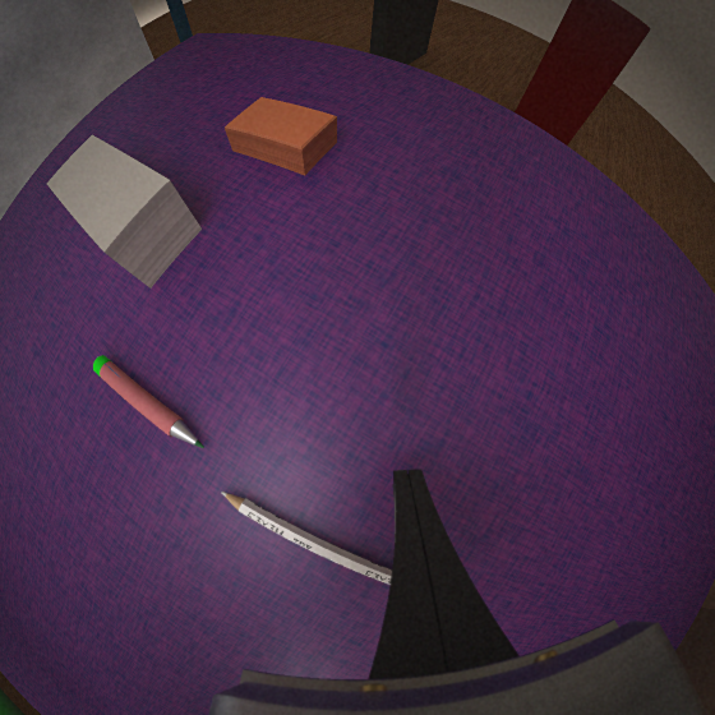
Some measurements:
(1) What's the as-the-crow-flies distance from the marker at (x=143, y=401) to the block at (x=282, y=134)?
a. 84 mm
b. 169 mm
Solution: b
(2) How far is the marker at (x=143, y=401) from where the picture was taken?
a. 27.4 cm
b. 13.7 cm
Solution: b
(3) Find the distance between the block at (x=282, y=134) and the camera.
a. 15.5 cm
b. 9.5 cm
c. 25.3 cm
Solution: a
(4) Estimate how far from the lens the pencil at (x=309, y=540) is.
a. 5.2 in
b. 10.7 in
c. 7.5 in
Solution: a
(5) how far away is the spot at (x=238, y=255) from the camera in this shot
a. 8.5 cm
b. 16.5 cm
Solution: b
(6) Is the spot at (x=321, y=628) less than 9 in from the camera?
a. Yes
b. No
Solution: a
